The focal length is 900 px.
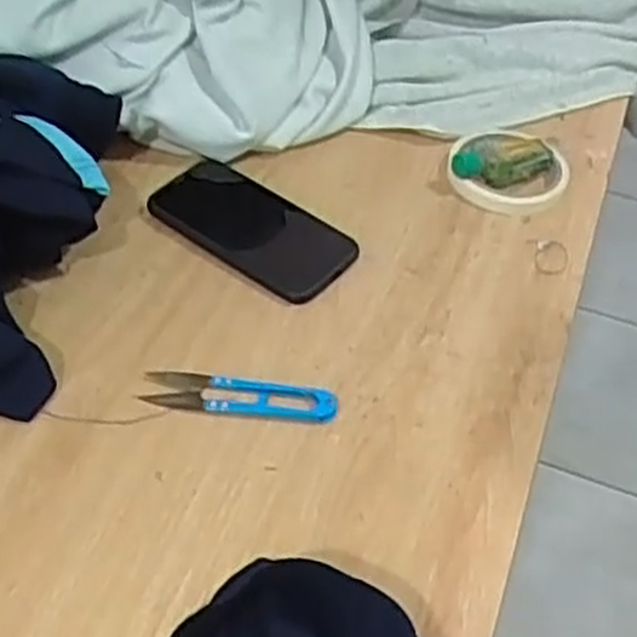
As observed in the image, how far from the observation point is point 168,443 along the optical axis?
0.542m

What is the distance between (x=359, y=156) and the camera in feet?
2.466

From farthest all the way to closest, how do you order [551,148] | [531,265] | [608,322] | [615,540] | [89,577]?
[608,322]
[615,540]
[551,148]
[531,265]
[89,577]

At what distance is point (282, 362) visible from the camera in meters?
0.592

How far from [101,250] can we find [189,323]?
99mm

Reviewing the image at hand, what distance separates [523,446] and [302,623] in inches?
7.53

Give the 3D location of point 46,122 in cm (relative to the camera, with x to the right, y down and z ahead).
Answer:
(-18.6, -13.4, 61.7)

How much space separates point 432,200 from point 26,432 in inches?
14.42

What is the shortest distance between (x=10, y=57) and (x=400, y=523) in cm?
43.8

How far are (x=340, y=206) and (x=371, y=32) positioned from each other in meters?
0.203

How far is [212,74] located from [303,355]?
257 mm

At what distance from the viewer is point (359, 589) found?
42.8cm

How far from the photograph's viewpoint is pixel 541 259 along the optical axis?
2.221ft

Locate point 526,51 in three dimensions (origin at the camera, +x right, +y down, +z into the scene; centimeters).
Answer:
(19.0, -24.5, 84.0)

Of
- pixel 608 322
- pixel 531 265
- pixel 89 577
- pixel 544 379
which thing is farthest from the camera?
pixel 608 322

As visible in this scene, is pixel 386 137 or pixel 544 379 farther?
pixel 386 137

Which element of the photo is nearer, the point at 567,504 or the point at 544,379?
the point at 544,379

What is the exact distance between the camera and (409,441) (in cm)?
55.1

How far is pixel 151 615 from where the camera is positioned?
46.3 cm

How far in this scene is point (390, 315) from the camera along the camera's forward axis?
2.060 feet

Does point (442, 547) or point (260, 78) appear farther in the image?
point (260, 78)

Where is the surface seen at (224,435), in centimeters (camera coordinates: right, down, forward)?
(-5.7, 7.2, 54.9)

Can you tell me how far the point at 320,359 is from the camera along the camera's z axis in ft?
1.960
